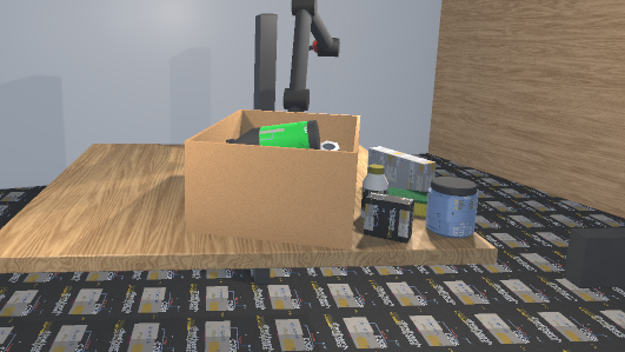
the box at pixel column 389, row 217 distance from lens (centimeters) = 91.2
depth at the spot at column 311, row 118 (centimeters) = 121.2
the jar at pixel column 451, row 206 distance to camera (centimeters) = 93.0
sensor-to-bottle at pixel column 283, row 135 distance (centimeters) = 92.3
